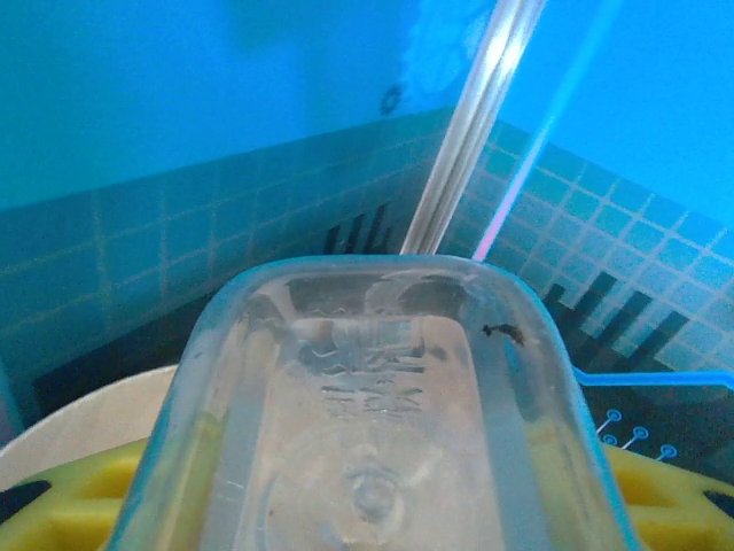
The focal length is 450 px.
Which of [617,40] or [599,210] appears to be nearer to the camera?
[617,40]

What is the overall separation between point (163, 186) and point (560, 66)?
431mm

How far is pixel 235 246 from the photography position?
32.9 cm

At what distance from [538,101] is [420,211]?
0.193 m

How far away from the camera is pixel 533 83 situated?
1.630 feet

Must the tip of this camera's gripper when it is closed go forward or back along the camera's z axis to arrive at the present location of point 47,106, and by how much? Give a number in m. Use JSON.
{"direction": "forward", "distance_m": 0.085}

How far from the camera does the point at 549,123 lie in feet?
1.656

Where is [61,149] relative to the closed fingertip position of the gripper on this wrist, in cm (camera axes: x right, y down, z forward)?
(-13.4, -8.8, 9.8)

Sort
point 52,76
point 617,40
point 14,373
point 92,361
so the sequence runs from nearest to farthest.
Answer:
point 52,76, point 14,373, point 92,361, point 617,40

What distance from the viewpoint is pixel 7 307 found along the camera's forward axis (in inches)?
8.30

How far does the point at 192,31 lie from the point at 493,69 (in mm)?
374

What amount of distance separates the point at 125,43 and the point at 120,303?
0.485ft

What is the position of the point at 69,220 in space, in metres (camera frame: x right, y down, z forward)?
(-0.143, -0.026, 0.213)

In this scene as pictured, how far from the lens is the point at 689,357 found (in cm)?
51.7

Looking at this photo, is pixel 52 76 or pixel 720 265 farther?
pixel 720 265

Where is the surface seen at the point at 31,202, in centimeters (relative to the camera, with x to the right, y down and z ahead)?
(-14.7, -3.2, 19.3)

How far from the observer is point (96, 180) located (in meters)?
0.213

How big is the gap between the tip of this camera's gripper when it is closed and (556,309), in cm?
55.3

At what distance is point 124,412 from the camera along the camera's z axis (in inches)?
10.06

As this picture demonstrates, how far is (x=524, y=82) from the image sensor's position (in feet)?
1.644

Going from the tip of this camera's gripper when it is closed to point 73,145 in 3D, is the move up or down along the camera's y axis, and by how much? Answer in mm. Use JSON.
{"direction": "up", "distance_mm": 91}

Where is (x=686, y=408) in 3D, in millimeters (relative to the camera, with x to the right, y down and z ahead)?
(391, 163, 540)

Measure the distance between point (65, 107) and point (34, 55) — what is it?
0.072 ft

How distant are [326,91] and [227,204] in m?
0.107

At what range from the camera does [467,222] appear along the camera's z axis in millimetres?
611

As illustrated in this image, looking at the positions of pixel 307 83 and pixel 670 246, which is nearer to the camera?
pixel 307 83

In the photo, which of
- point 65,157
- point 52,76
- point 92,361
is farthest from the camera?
point 92,361
